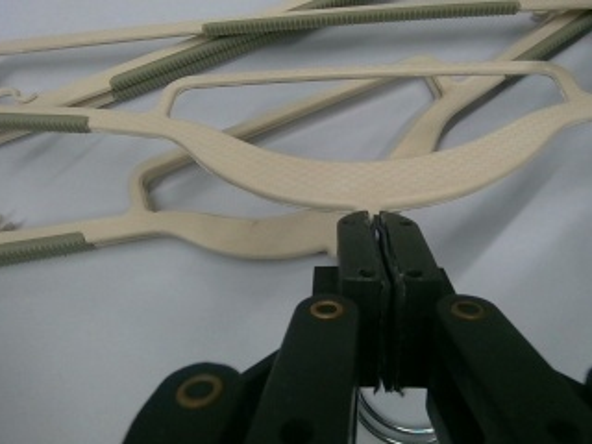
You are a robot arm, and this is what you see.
<question>What's the camera's distance to the surface at (309, 324)?</question>
<answer>7.0 cm</answer>
<question>In this photo, does the surface at (250, 417) lie less than 4.8 cm from the point the shot was taken from? Return a boolean.</question>
<answer>False</answer>
<question>Does the surface at (487, 195) or the surface at (123, 95) sit farther from the camera?</question>
<answer>The surface at (123, 95)</answer>
<question>Work out how far the surface at (487, 195) is from the surface at (123, 95).</question>
<answer>18.5 cm</answer>
<question>What's the z-distance of the surface at (285, 102) from the camera?</question>
<answer>20.0 cm</answer>
